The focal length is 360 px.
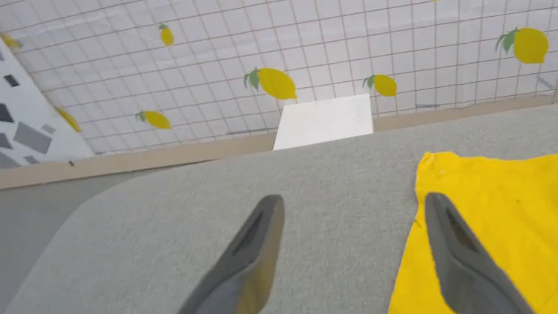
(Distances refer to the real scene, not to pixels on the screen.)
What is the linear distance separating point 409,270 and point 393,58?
66.8cm

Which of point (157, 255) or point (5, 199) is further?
point (5, 199)

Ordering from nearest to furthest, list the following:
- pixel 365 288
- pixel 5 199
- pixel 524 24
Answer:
pixel 365 288 < pixel 524 24 < pixel 5 199

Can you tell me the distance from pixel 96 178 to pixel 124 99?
32.4 centimetres

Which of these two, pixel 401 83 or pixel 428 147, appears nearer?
pixel 428 147

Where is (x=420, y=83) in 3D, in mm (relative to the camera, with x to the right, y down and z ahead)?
(337, -180, 824)

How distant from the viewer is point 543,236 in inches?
8.37

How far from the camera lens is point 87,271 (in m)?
0.348

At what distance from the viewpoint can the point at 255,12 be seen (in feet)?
2.582

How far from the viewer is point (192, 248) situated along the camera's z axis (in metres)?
0.322

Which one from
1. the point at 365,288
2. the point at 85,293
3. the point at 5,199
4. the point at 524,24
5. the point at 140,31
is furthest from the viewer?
the point at 5,199

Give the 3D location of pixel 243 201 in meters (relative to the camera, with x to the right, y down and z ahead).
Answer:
(-0.034, 0.043, 0.352)

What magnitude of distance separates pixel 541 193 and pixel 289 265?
0.202 m

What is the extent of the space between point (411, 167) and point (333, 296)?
146 mm

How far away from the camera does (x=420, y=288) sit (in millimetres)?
216

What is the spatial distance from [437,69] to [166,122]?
703mm

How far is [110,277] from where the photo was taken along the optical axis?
33.0 cm

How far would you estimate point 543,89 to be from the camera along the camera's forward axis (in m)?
0.780

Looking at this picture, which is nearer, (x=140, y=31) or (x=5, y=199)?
(x=140, y=31)

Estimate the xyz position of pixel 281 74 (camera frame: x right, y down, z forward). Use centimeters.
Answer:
(0.9, -19.6, 86.9)

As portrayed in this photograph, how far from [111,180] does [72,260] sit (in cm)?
81.3

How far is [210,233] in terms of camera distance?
1.082ft

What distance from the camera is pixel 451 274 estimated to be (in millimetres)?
80
